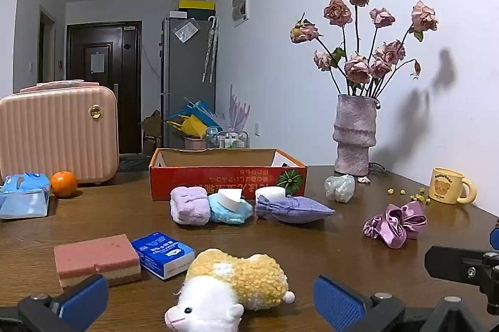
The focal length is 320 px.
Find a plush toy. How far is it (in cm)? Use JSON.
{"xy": [221, 284], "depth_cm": 28.5}
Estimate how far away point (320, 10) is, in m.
1.287
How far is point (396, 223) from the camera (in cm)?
45.2
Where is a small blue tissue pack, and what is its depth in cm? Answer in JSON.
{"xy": [166, 257], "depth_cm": 37.8}
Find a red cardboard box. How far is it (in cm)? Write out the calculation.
Position in the image: (248, 170)
Edge pixels: (150, 174), (306, 174)
Apparent size = 306 - 150 = 156 px
True size ≈ 32.3 cm
Depth = focal length · true size / apparent size = 320 · 32.3 / 156 = 66.3 cm
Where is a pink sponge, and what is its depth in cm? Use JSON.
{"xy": [111, 257], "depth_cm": 36.1}
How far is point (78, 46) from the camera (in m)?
4.232
